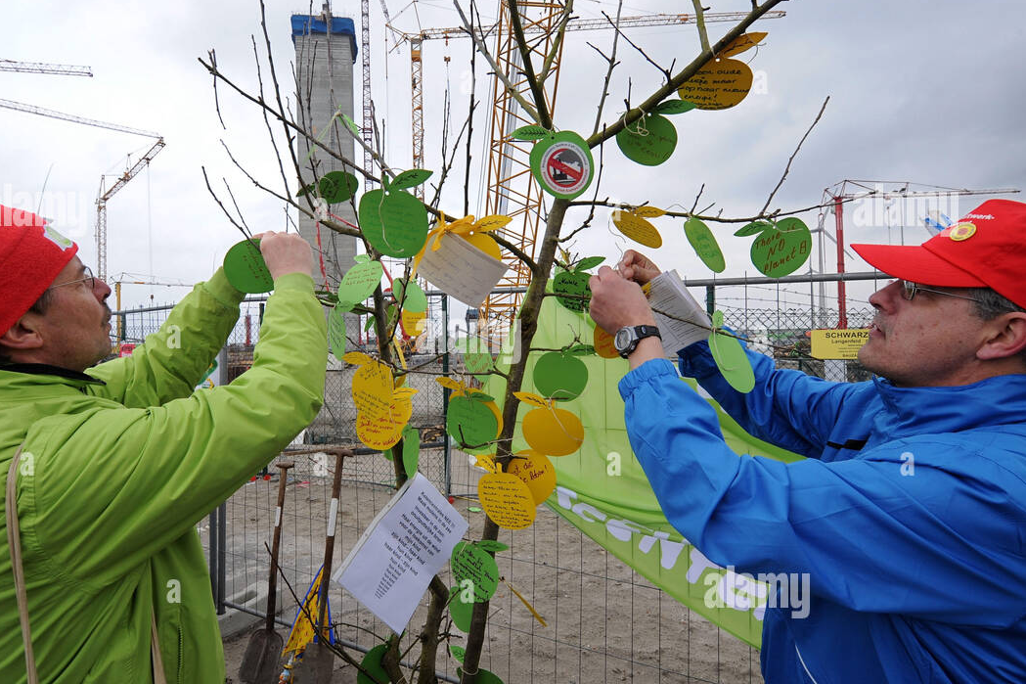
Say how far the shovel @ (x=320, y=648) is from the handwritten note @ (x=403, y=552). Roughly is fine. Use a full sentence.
Between the shovel @ (x=320, y=648) and the handwritten note @ (x=403, y=552), the distance is 1476 millimetres.
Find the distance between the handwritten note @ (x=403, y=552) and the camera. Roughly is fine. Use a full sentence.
The range from the camera to the handwritten note @ (x=403, y=552) is 1137 millimetres.
